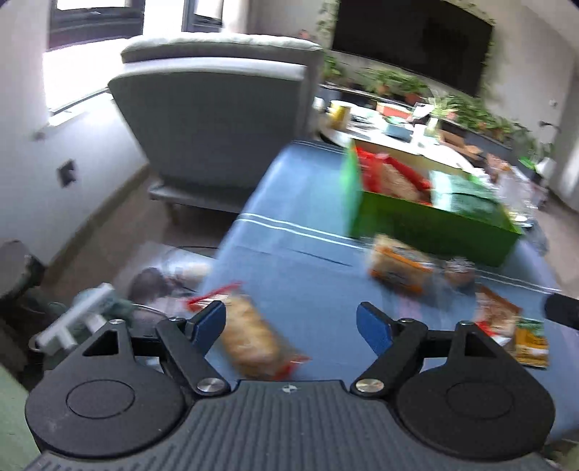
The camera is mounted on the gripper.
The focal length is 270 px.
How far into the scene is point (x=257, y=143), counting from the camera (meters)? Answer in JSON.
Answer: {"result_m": 0.722}
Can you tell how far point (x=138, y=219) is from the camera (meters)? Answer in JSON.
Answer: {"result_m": 1.073}
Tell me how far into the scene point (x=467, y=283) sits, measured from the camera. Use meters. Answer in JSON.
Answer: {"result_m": 0.299}
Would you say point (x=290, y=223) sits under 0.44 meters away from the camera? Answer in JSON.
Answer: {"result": true}
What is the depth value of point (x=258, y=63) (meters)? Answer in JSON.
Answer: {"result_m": 0.521}
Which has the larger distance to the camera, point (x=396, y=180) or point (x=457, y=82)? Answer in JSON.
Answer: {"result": "point (x=457, y=82)"}
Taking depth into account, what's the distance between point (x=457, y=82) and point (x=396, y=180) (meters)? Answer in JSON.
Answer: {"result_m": 2.684}
